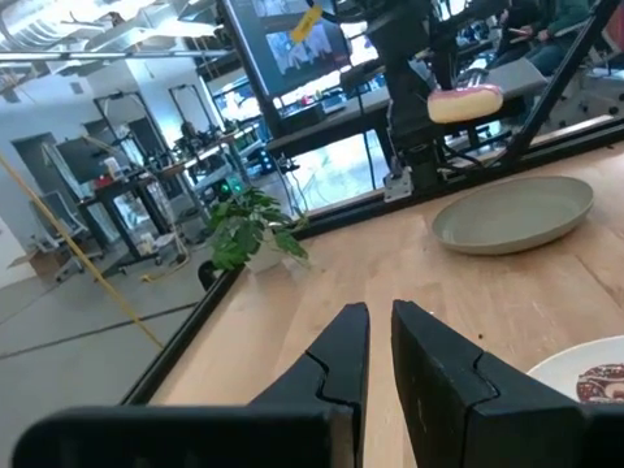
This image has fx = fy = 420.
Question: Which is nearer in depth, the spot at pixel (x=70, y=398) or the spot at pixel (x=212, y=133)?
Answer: spot at pixel (x=70, y=398)

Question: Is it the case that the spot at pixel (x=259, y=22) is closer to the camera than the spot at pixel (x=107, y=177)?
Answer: Yes

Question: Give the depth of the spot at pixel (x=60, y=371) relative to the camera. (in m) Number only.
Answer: 2.49

